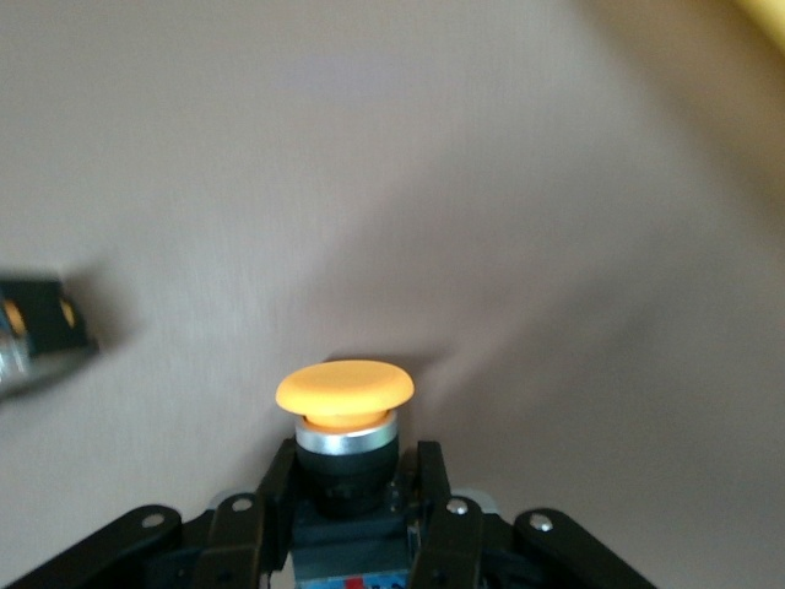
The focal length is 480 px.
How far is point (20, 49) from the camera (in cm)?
16.0
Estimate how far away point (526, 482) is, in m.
0.161
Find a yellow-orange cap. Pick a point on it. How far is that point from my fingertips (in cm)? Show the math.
Where the fingertips would meet: pixel (364, 469), depth ≈ 16.4 cm
Yellow-orange cap: pixel (341, 395), depth ≈ 12.1 cm
Ahead = object depth - fingertip depth = 12.1 - 16.4 = -4.3 cm
Right of the fingertips ≈ -0.3 cm
Down from the fingertips ≈ -3.5 cm
Distance = √(ahead² + right² + down²) = √((-4.3)² + (-0.3)² + (-3.5)²) = 5.6 cm
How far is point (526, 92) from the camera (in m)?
0.159
